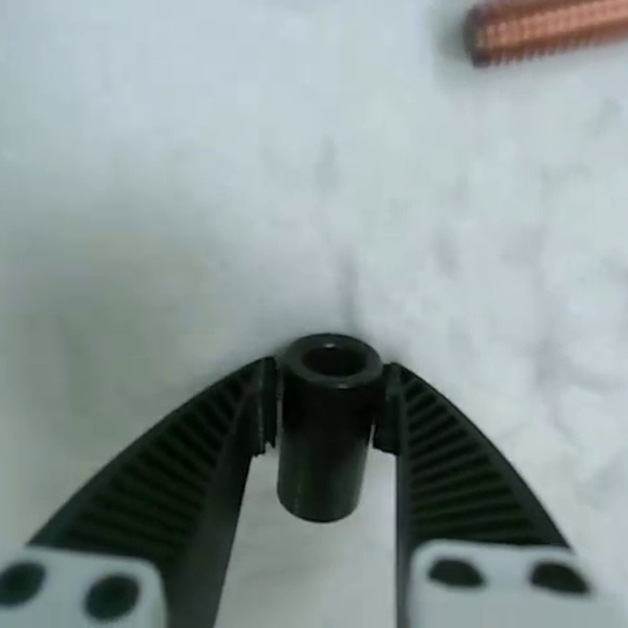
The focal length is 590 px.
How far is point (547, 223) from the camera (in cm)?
11.2
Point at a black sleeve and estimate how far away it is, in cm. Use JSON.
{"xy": [326, 452], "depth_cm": 12.2}
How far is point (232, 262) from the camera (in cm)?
11.4
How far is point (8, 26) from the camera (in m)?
0.096
